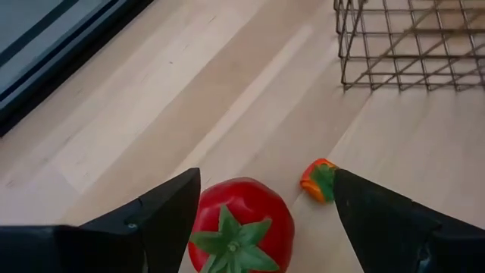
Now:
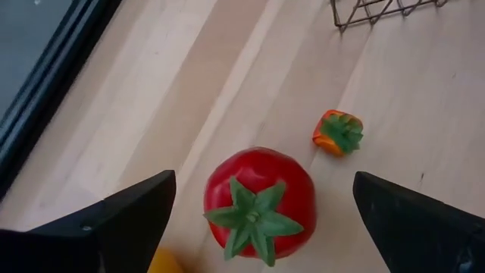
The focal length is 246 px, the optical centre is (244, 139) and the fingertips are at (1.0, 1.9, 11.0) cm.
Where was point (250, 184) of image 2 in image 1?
[238, 215]
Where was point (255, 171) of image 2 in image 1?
[245, 202]
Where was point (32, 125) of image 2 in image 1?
[25, 100]
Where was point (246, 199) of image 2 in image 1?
[232, 228]
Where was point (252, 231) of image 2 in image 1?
[230, 261]
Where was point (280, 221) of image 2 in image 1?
[258, 256]
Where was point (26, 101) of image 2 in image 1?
[25, 78]
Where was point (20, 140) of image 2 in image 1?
[7, 112]
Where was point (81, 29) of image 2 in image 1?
[103, 20]
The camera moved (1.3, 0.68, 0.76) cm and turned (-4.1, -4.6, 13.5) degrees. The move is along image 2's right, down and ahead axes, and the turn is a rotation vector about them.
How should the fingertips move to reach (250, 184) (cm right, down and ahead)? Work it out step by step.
In image 1: (238, 215)
Lens distortion: small
Without the rotation = (238, 215) rotated by (4.1, 4.6, -13.5) degrees = (273, 194)
Disparity in x = 273 - 250 = 23 px
Pixels from centre = 273 - 244 = 29 px
Depth = (focal length × move right - pixels from centre × move ahead) / disparity = (246 × 1.3 - 29 × 0.76) / 23 = (319.8 - 22.04) / 23 = 297.76 / 23 = 12.9 cm
Right of the camera = (x - centre x) × depth / focal length = (250 - 244) × 12.9 / 246 = 0.3 cm
Down from the camera = (y - centre y) × depth / focal length = (184 - 139) × 12.9 / 246 = 2.4 cm
From the fingertips = (right, down, depth) - fingertips = (0.3, 2.4, 12.9) - (1.0, 1.9, 11.0) = (-0.7, 0.5, 1.9) cm
Is that point where the fingertips would close? no
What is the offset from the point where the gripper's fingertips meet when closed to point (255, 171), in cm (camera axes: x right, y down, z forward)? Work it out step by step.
In image 1: (245, 202)
Lens distortion: small
Without the rotation = (245, 202) rotated by (4.1, 4.6, -13.5) degrees = (277, 180)
Disparity in x = 277 - 255 = 22 px
Pixels from centre = 277 - 244 = 33 px
Depth = (focal length × move right - pixels from centre × move ahead) / disparity = (246 × 1.3 - 33 × 0.76) / 22 = (319.8 - 25.08) / 22 = 294.72 / 22 = 13.4 cm
Right of the camera = (x - centre x) × depth / focal length = (255 - 244) × 13.4 / 246 = 0.6 cm
Down from the camera = (y - centre y) × depth / focal length = (171 - 139) × 13.4 / 246 = 1.7 cm
From the fingertips = (right, down, depth) - fingertips = (0.6, 1.7, 13.4) - (1.0, 1.9, 11.0) = (-0.4, -0.2, 2.4) cm
Is that point where the fingertips would close? no
